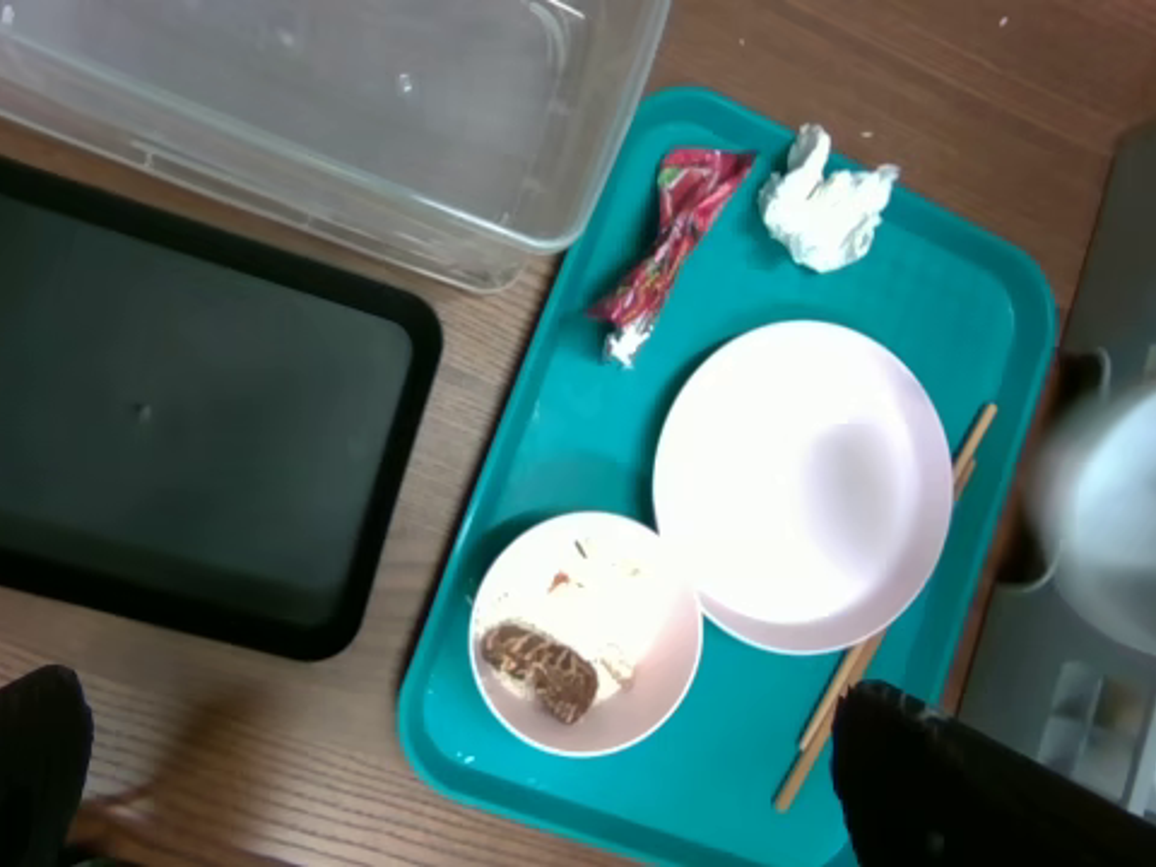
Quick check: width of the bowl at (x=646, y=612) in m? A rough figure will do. approximately 0.12 metres
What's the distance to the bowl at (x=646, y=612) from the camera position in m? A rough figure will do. approximately 0.42 metres
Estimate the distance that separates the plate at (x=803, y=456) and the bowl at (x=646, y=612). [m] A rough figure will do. approximately 0.14 metres
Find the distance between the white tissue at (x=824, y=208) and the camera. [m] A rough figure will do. approximately 0.43 metres
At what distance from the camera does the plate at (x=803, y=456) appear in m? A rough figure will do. approximately 0.45 metres
